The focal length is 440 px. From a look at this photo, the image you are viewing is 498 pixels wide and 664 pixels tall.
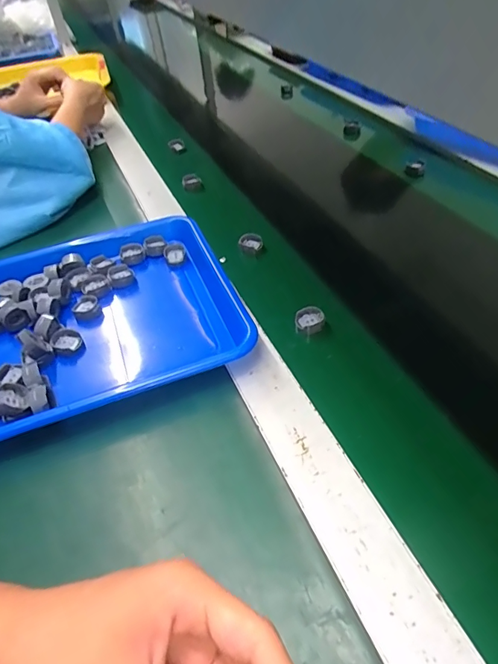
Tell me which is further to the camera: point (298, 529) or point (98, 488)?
point (98, 488)

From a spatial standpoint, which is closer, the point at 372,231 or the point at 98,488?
the point at 98,488

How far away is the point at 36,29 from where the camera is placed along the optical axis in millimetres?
1277

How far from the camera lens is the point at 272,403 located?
36.6 centimetres

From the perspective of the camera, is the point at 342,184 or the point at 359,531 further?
the point at 342,184

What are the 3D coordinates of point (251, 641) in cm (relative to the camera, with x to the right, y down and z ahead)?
(0.1, 12.2, 17.3)

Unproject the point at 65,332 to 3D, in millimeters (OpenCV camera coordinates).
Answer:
(-178, 1, 423)

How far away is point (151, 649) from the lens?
0.561 feet

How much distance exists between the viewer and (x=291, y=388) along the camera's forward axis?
373 millimetres

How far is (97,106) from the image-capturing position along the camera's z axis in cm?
75.1

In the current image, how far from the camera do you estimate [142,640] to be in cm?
17.0

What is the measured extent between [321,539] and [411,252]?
1.271 metres

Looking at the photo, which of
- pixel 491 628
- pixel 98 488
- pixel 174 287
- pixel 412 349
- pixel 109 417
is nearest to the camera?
pixel 98 488

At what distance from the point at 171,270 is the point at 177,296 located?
0.046 meters

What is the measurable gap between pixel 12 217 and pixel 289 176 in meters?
1.037

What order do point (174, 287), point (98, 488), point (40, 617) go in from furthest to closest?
point (174, 287), point (98, 488), point (40, 617)

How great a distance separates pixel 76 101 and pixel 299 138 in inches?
29.25

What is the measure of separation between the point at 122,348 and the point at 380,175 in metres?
1.091

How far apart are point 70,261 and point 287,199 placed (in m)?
1.121

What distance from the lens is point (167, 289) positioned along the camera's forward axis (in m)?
0.474

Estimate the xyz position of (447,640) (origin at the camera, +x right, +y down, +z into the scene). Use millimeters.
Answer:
(111, 172, 244)

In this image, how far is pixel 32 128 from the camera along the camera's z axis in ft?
1.903

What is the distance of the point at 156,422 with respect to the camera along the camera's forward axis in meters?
0.367
